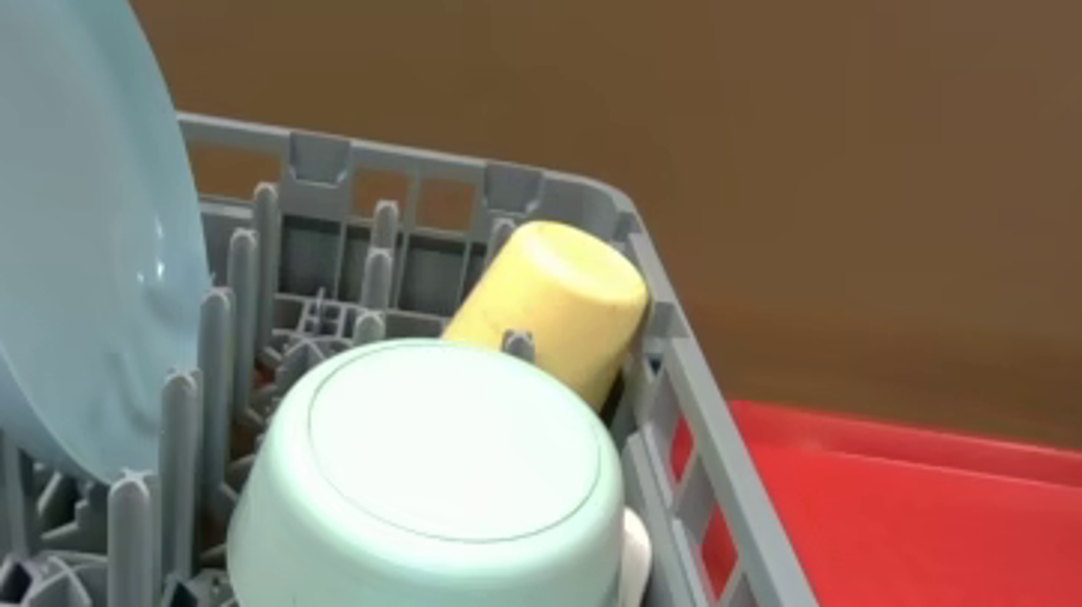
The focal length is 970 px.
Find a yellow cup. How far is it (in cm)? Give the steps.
Location: (560, 291)
Endpoints: (485, 272), (633, 338)
Apparent span = sqrt((633 - 485)^2 + (338 - 272)^2) = 162 px
Actual span: about 5.9 cm
Distance from the camera = focal length * actual span / apparent span = 970 * 5.9 / 162 = 35.3 cm
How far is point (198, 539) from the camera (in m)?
0.314
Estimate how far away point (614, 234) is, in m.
0.451
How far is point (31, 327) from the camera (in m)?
0.287
